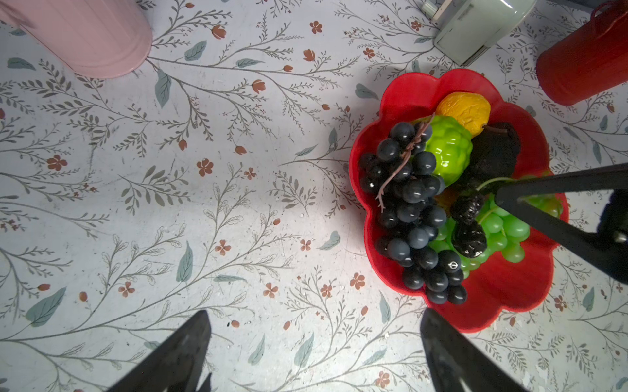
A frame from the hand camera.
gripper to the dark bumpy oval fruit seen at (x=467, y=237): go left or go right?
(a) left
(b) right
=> b
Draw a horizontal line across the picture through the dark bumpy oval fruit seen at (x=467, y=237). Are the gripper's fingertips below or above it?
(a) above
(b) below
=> b
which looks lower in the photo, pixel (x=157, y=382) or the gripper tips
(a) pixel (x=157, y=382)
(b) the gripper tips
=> a
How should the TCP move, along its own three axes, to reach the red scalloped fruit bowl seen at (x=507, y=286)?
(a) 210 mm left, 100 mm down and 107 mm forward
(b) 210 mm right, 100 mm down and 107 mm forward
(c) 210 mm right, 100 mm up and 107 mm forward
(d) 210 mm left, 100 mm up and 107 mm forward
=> b
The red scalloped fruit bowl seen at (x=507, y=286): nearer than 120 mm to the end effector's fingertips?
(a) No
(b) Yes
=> a
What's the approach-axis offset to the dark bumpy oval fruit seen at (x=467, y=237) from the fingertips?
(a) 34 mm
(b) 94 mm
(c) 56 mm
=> b
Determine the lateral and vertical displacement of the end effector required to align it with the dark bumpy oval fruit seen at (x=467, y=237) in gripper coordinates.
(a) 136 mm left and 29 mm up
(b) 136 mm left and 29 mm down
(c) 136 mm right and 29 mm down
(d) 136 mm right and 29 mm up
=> c
